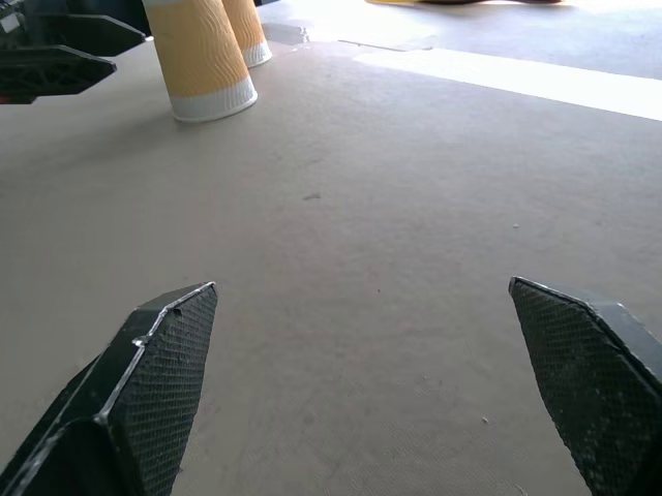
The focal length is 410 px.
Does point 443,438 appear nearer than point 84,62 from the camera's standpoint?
Yes

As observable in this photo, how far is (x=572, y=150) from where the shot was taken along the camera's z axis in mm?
223

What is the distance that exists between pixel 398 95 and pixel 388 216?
15.3 cm

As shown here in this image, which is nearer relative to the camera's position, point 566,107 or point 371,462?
point 371,462

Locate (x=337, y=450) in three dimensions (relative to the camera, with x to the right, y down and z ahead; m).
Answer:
(0.004, 0.060, 0.124)

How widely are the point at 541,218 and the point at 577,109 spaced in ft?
0.388

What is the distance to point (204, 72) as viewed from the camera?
0.315 m

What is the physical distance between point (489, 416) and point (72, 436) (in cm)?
11.1

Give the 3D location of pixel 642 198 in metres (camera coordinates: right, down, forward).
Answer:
(0.141, -0.023, 0.183)

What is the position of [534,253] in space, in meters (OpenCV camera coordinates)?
(0.086, 0.001, 0.170)

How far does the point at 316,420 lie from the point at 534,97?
25.7 centimetres

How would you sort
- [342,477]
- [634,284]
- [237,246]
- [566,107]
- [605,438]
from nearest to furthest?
[605,438] < [342,477] < [634,284] < [237,246] < [566,107]

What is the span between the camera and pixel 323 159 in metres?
0.259

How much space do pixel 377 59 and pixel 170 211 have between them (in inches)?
10.22

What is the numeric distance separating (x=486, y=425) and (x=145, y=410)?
0.099 metres

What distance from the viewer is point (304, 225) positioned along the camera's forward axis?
0.210 meters

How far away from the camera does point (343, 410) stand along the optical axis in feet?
0.435

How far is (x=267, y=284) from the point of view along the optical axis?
18.2cm

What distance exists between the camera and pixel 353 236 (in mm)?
198

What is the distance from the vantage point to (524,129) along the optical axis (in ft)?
0.811

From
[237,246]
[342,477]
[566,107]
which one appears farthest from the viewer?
[566,107]

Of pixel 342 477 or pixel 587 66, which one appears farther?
pixel 587 66

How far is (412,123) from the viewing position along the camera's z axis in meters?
0.276
